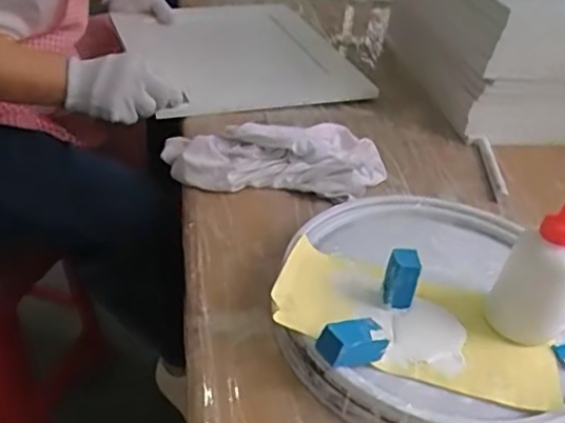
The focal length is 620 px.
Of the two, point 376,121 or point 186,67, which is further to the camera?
point 186,67

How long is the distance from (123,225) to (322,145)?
0.373 m

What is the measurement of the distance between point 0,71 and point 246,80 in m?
0.628

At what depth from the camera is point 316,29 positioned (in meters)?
1.262

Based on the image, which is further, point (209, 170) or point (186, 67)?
point (186, 67)

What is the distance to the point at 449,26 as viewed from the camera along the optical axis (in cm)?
96.2

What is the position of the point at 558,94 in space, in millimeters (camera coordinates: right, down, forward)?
(370, -157, 845)

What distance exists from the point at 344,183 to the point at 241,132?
12.9cm

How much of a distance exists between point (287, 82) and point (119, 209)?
0.558m

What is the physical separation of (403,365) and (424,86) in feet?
2.144

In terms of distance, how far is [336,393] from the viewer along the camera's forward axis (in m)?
0.468

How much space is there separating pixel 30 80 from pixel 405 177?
1.543ft

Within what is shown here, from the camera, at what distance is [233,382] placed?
1.612 feet

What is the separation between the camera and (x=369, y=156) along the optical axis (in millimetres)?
778

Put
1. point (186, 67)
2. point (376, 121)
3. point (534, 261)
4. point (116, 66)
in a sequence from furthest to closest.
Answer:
point (186, 67) → point (376, 121) → point (116, 66) → point (534, 261)

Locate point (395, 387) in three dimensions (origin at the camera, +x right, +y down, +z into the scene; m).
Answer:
(0.087, 0.135, 0.470)

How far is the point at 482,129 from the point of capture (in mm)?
854

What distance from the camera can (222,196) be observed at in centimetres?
69.2

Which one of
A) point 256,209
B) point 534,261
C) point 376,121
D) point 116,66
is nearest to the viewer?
point 534,261

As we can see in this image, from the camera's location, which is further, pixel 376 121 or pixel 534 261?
pixel 376 121

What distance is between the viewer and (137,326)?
1.191 m

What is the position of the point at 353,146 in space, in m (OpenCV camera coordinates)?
(0.087, -0.079, 0.767)

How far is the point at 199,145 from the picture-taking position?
713mm
